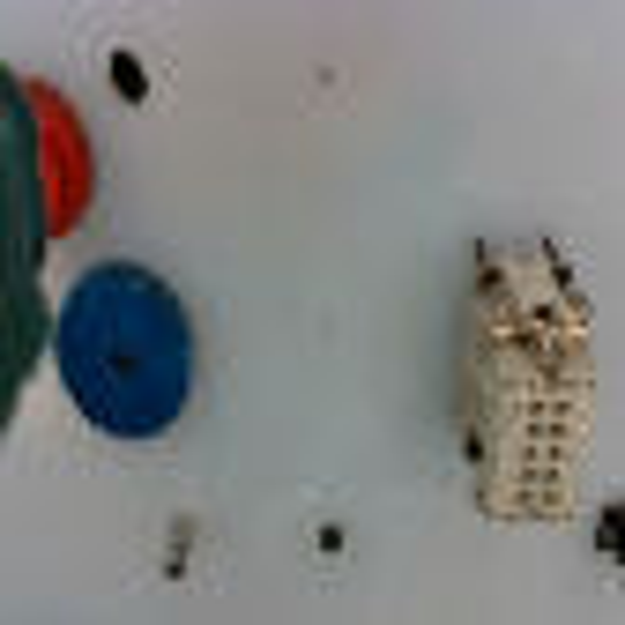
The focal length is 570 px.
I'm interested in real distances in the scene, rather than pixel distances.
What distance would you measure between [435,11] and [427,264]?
10.8 cm

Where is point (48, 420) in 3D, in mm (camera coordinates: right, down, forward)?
(-145, 58, 285)

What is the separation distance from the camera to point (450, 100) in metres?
0.223

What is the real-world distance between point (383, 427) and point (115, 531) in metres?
0.168

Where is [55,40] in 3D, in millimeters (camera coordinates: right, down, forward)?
(-120, -125, 232)

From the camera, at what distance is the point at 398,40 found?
219 mm

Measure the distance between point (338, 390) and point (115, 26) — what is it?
0.642ft

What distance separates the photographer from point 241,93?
0.230m

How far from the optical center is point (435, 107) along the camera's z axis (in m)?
0.226

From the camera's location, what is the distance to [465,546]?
281 millimetres

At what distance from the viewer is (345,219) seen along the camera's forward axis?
9.58 inches

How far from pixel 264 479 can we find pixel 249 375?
6.0cm

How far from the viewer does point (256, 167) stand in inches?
9.38

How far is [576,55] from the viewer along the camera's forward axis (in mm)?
205
